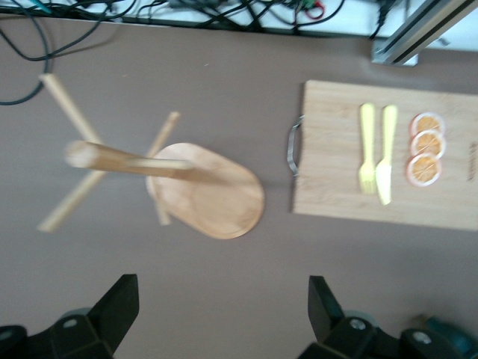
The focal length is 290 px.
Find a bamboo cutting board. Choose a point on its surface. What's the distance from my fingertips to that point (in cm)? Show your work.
Where the fingertips would meet: pixel (223, 292), depth ≈ 16.4 cm
Bamboo cutting board: pixel (327, 187), depth ≈ 51.3 cm
Ahead = object depth - fingertip depth = 51.3 - 16.4 = 34.9 cm
Right of the fingertips ≈ 16.3 cm
Down from the fingertips ≈ -5.4 cm
Total distance = √(ahead² + right² + down²) = √(34.9² + 16.3² + (-5.4)²) = 38.9 cm
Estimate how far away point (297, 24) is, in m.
0.539
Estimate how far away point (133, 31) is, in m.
0.542
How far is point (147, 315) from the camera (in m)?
0.531
